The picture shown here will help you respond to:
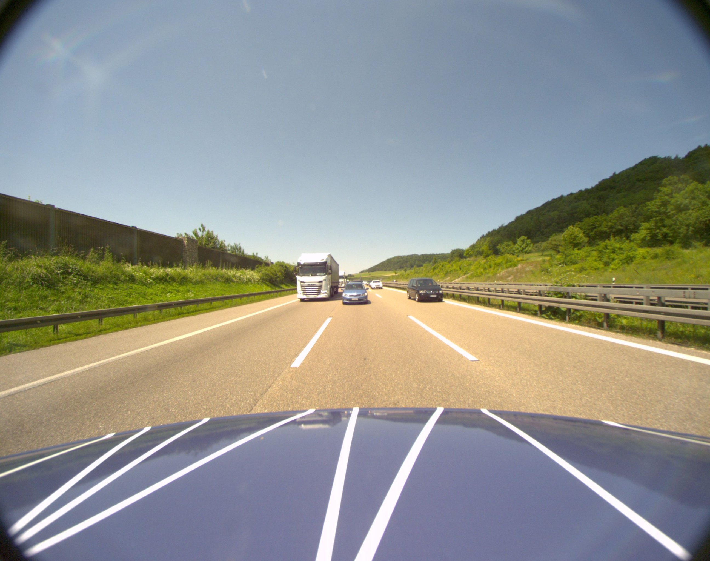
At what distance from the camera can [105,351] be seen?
21.6 feet

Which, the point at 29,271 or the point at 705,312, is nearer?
the point at 705,312

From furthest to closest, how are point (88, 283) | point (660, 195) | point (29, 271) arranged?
point (660, 195) > point (88, 283) > point (29, 271)

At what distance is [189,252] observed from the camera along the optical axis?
77.4ft

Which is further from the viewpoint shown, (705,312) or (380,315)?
(380,315)

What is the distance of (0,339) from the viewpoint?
6086 mm

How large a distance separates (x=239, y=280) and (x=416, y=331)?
83.9 ft

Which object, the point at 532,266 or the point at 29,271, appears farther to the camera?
the point at 532,266

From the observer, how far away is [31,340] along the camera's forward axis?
6902mm

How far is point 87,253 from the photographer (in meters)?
14.6

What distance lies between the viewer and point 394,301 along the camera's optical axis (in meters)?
18.9

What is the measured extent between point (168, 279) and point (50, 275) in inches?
254

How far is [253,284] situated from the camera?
1208 inches

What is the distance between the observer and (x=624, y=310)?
6.57 metres

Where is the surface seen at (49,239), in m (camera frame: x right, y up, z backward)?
(-15.82, 2.25, -12.86)

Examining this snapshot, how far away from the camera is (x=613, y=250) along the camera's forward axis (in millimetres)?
33346

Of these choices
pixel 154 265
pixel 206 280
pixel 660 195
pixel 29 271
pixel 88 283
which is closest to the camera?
pixel 29 271

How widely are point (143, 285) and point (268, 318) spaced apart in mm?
9886

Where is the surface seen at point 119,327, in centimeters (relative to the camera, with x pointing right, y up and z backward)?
(-873, -162, -919)

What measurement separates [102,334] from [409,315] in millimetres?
11291

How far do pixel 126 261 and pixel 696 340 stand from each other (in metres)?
26.4

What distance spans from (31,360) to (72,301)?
6.96 m

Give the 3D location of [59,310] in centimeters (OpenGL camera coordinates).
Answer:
(-1202, -111, -1010)
